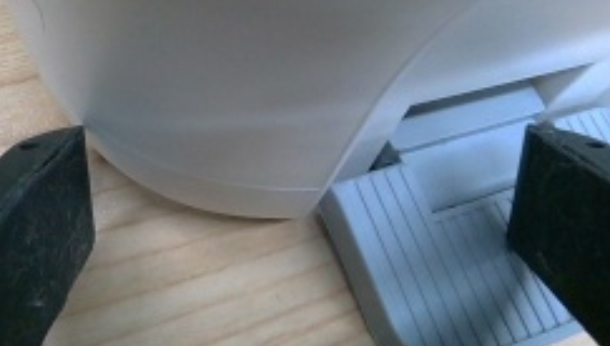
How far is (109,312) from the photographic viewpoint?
0.10m

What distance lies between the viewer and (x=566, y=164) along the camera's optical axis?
8.4 centimetres

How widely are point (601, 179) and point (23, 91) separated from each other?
0.11 m

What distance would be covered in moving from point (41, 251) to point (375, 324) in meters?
0.06

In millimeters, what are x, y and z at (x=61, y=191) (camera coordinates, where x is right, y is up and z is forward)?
(-36, -3, 78)

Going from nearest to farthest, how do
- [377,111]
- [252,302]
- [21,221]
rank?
1. [21,221]
2. [377,111]
3. [252,302]

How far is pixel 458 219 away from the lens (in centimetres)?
10.9

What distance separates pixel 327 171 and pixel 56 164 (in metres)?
0.05

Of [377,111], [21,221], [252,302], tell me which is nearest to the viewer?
[21,221]

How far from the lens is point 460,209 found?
0.11 metres

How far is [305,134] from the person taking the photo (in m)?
0.09

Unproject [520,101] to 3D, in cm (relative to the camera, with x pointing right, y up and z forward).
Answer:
(4.2, 1.4, 11.0)

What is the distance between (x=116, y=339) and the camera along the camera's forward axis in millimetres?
98

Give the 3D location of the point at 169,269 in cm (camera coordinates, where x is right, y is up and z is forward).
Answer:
(-2.7, -1.9, 10.5)

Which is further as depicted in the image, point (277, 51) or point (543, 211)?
point (543, 211)

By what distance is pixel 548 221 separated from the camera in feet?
0.29

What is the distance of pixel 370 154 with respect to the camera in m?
0.10

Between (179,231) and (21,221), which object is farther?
(179,231)

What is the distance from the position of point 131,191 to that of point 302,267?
38 millimetres

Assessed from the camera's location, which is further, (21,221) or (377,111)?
(377,111)

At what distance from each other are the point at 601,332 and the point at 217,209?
0.06 meters

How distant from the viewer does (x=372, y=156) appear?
0.10 m

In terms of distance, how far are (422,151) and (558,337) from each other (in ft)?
0.13
